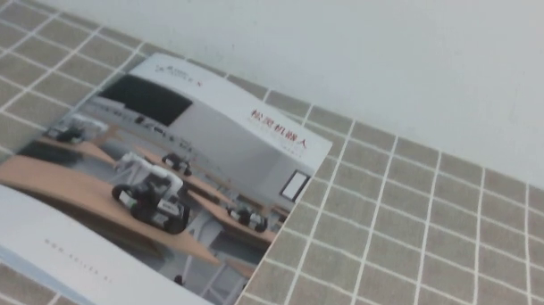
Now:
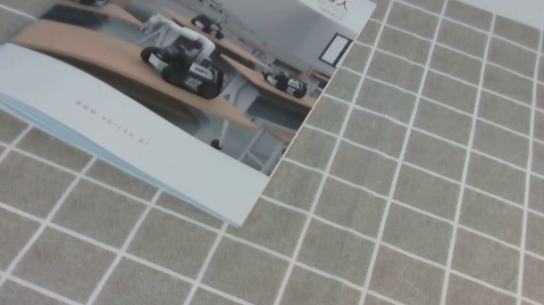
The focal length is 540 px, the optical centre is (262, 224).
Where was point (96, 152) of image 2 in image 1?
[59, 290]
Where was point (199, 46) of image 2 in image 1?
[168, 183]
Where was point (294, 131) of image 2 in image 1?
[254, 266]
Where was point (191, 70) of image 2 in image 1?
[159, 206]
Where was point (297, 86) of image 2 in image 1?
[258, 220]
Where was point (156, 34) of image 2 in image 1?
[128, 172]
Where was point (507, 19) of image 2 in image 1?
[452, 156]
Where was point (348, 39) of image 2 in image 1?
[307, 176]
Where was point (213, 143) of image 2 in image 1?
[176, 278]
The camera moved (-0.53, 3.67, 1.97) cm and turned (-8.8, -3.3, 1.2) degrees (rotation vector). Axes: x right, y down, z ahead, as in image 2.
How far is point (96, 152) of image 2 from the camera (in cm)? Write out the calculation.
Same point in image 1: (59, 290)
Lens distortion: small
With the camera's turn undone = (59, 290) rotated by (8.8, 3.3, -1.2) degrees = (96, 210)
Disparity in y = 210 - 152 = 58 px
Pixels from centre = 210 - 224 = -14 px
Depth = (focal length * move down - pixels from centre * move ahead) / disparity = (540 * 3.67 - (-14) * 1.97) / 58 = (1981.8 - (-27.58)) / 58 = 2009.38 / 58 = 34.6 cm
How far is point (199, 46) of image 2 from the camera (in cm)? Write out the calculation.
Same point in image 1: (168, 183)
Lens distortion: small
With the camera's turn undone = (168, 183) rotated by (8.8, 3.3, -1.2) degrees = (196, 100)
Disparity in y = 100 - 46 = 54 px
Pixels from centre = 100 - 224 = -124 px
Depth = (focal length * move down - pixels from centre * move ahead) / disparity = (540 * 3.67 - (-124) * 1.97) / 54 = (1981.8 - (-244.28)) / 54 = 2226.08 / 54 = 41.2 cm
